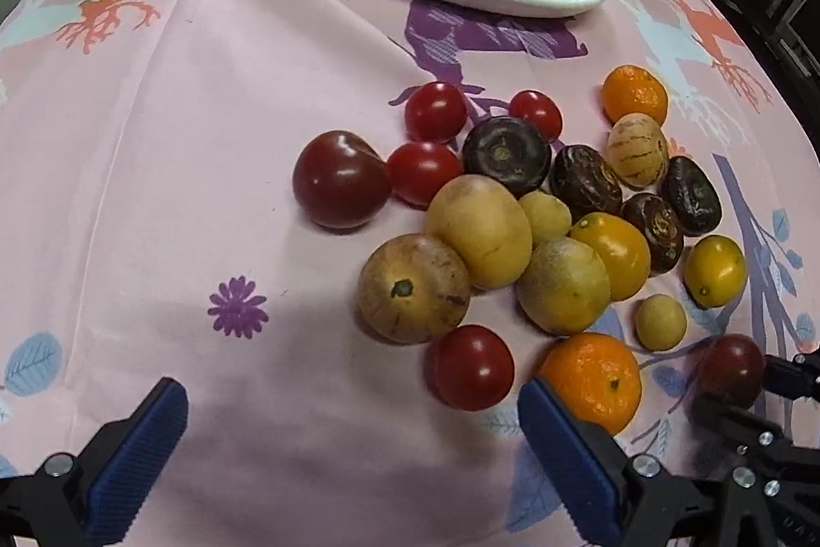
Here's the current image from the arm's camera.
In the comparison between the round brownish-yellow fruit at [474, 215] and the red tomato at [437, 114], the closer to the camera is the round brownish-yellow fruit.
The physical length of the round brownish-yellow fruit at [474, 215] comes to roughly 4.3 cm.
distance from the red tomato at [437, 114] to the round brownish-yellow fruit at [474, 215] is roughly 6.8 cm
